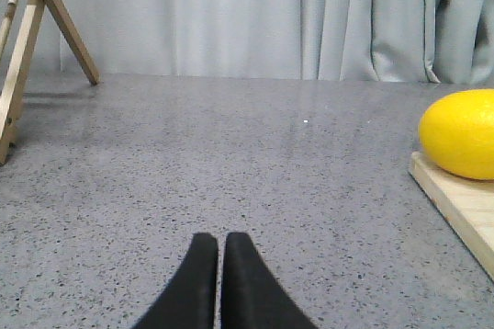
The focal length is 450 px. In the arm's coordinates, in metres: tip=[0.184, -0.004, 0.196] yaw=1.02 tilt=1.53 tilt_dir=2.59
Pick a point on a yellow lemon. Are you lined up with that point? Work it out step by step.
Yellow lemon: pixel (468, 132)
Going straight down, the gripper lands: below the image
Gap right in the image ~ 0.173 m
Gap up in the image ~ 0.192 m
Image right, in the arm's axes = (cos(yaw), sin(yaw)) = (cos(1.02), sin(1.02)) = (0.523, 0.852)
Image up, in the arm's axes = (-sin(yaw), cos(yaw)) = (-0.852, 0.523)
Move = gap right * image right + gap up * image up = 0.173 * (0.523, 0.852) + 0.192 * (-0.852, 0.523) = (-0.073, 0.248) m
New position = tip + move = (0.184, -0.004) + (-0.073, 0.248) = (0.111, 0.244) m
Length of the move = sqrt((-0.073)**2 + 0.248**2) = 0.259 m
Lined up (within 0.02 m)? 0.259 >= 0.02, so no
